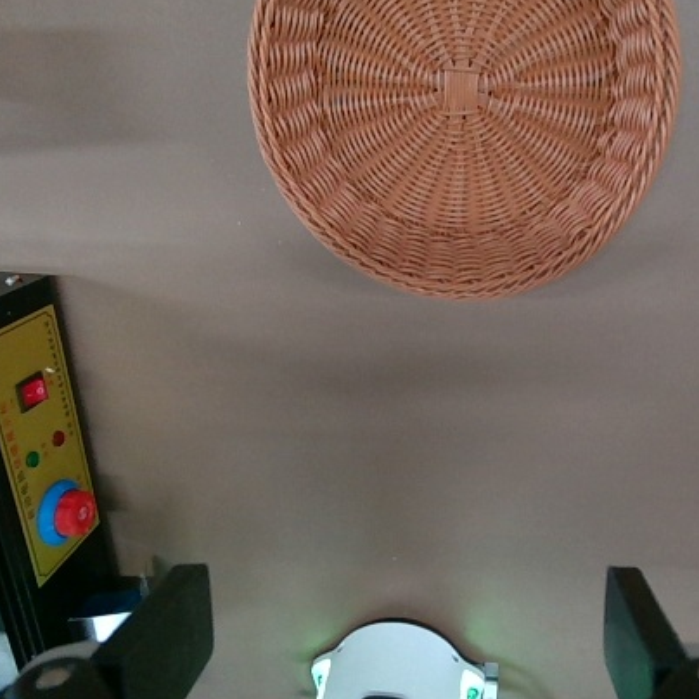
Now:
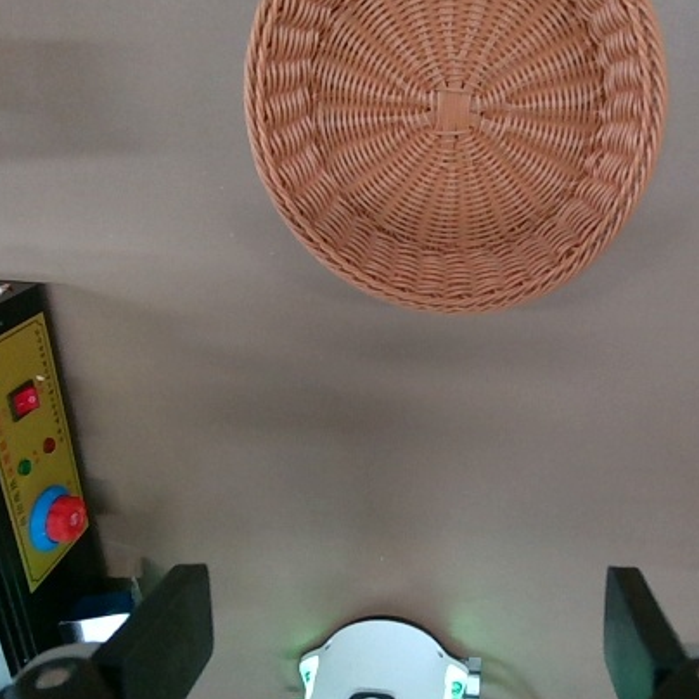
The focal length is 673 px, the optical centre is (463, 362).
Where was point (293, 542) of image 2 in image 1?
[304, 540]
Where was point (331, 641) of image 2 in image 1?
[343, 643]
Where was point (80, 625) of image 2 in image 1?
[91, 622]
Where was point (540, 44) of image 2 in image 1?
[549, 19]
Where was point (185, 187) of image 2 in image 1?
[193, 176]
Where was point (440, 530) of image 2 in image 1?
[453, 528]
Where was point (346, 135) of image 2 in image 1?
[353, 119]
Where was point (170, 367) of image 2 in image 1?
[179, 360]
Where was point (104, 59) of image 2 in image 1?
[111, 47]
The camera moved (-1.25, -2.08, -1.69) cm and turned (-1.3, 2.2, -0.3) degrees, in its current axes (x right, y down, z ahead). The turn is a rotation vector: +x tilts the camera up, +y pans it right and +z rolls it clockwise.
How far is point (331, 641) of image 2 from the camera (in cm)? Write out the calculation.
In image 1: (343, 643)
Lens distortion: small
With the camera's turn undone = (343, 643) rotated by (1.3, -2.2, 0.3) degrees = (316, 627)
Disparity in x = 316 - 331 = -15 px
Pixels from centre = 316 - 463 = -147 px
Depth = (focal length · move right - pixels from centre · move ahead) / disparity = (673 · (-1.25) - (-147) · (-1.69)) / (-15) = (-841.25 - 248.43) / (-15) = -1089.68 / (-15) = 72.6 cm
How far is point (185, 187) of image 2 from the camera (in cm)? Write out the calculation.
In image 1: (193, 176)
Lens distortion: small
With the camera's turn undone = (193, 176) rotated by (1.3, -2.2, 0.3) degrees = (162, 155)
Disparity in y = 155 - 187 = -32 px
Pixels from centre = 155 - 362 = -207 px
Depth = (focal length · move down - pixels from centre · move ahead) / disparity = (673 · (-2.08) - (-207) · (-1.69)) / (-32) = (-1399.84 - 349.83) / (-32) = -1749.67 / (-32) = 54.7 cm
